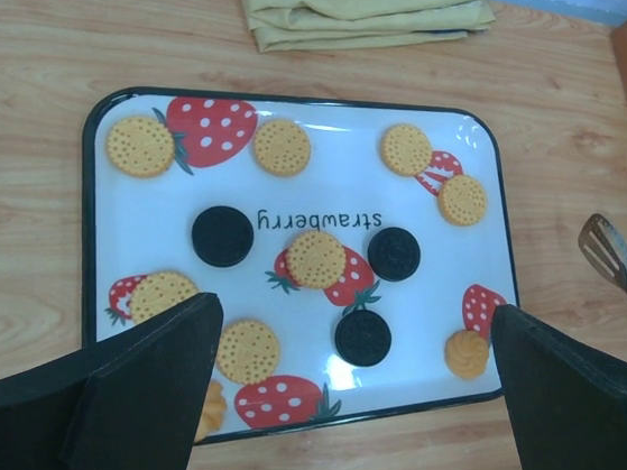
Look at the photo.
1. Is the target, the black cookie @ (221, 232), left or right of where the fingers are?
left
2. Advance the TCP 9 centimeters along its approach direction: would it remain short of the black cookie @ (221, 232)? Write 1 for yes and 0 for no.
1
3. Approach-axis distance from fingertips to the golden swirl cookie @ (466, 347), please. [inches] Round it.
about 5 inches
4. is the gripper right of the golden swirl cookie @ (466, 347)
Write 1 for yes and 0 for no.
0
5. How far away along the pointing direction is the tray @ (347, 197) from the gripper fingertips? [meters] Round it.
about 0.22 meters
